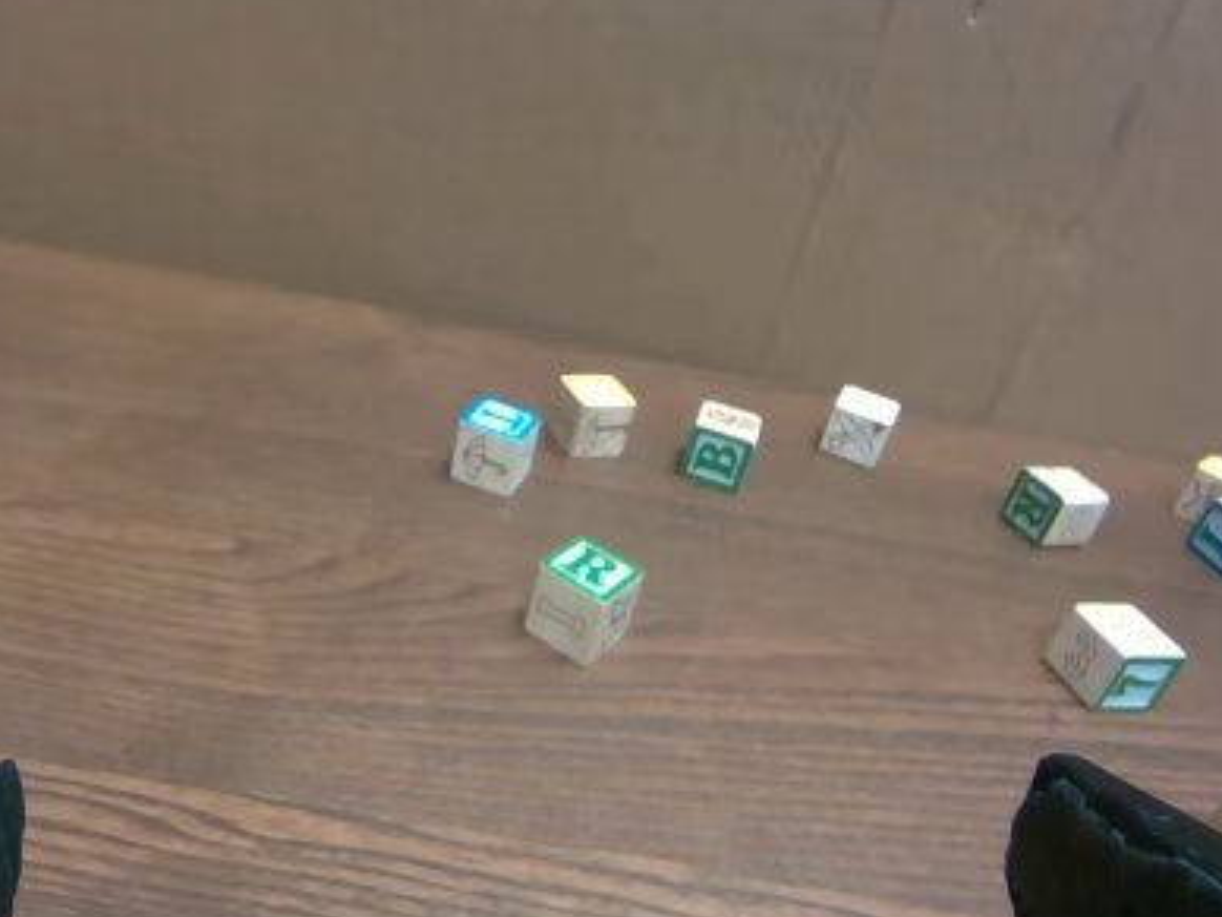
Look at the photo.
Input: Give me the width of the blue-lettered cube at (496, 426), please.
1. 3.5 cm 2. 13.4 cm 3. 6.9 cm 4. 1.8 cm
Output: 1
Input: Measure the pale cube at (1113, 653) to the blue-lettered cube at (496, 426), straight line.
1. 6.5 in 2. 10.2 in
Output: 2
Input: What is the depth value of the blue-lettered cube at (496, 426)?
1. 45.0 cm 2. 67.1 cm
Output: 1
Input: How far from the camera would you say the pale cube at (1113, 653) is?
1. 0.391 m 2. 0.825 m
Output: 1
